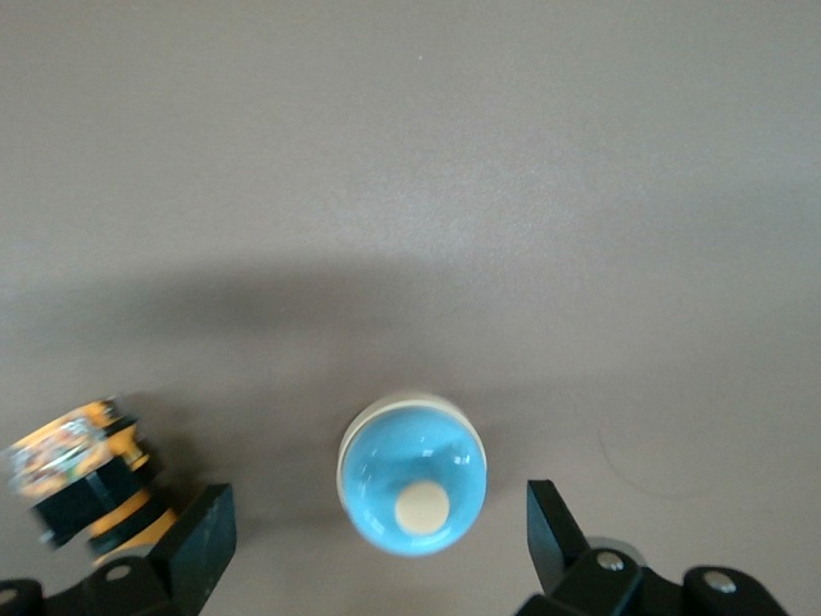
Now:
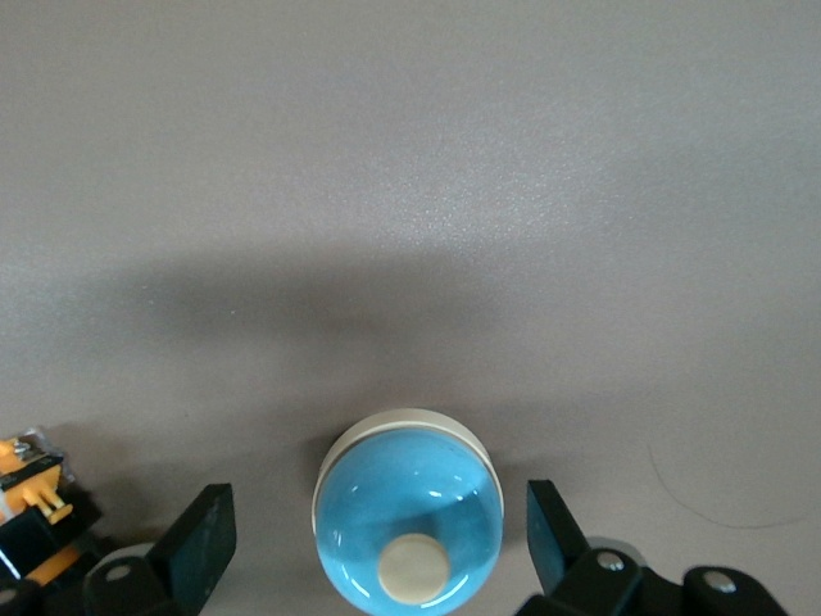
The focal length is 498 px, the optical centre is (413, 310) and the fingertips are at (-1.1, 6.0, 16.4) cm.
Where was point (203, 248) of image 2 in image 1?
[260, 258]
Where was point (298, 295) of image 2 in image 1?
[333, 299]
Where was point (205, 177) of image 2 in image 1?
[267, 202]
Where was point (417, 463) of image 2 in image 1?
[424, 431]
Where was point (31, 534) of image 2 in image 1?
[118, 477]
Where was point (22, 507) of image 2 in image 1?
[112, 455]
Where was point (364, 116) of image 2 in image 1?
[395, 163]
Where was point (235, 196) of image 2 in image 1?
[289, 219]
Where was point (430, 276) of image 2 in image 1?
[438, 290]
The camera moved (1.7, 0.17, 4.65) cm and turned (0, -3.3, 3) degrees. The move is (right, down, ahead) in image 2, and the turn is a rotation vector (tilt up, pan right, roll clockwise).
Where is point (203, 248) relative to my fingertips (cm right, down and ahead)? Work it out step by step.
Same point in image 1: (260, 258)
Lens distortion: small
Without the rotation = (260, 258) rotated by (0, 3.3, -3) degrees = (288, 266)
Parallax in x = 288 - 203 = 85 px
Pixels from centre = 288 - 413 = -125 px
Depth = (focal length * move right - pixels from centre * move ahead) / parallax = (498 * 1.7 - (-125) * 4.65) / 85 = (846.6 - (-581.25)) / 85 = 1427.85 / 85 = 16.8 cm
Right of the camera = (x - centre x) * depth / focal length = (203 - 413) * 16.8 / 498 = -7.1 cm
Down from the camera = (y - centre y) * depth / focal length = (248 - 310) * 16.8 / 498 = -2.1 cm
From the fingertips = (right, down, depth) - fingertips = (-7.1, -2.1, 16.8) - (-1.1, 6.0, 16.4) = (-6.0, -8.1, 0.4) cm
If I closed now, would that point be between the fingertips? no
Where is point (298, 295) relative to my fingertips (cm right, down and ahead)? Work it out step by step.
Same point in image 1: (333, 299)
Lens distortion: small
Without the rotation = (333, 299) rotated by (0, 3.3, -3) degrees = (362, 303)
Parallax in x = 362 - 298 = 64 px
Pixels from centre = 362 - 413 = -51 px
Depth = (focal length * move right - pixels from centre * move ahead) / parallax = (498 * 1.7 - (-51) * 4.65) / 64 = (846.6 - (-237.15)) / 64 = 1083.75 / 64 = 16.9 cm
Right of the camera = (x - centre x) * depth / focal length = (298 - 413) * 16.9 / 498 = -3.9 cm
Down from the camera = (y - centre y) * depth / focal length = (295 - 310) * 16.9 / 498 = -0.5 cm
From the fingertips = (right, down, depth) - fingertips = (-3.9, -0.5, 16.9) - (-1.1, 6.0, 16.4) = (-2.8, -6.5, 0.5) cm
If I closed now, would that point be between the fingertips? no
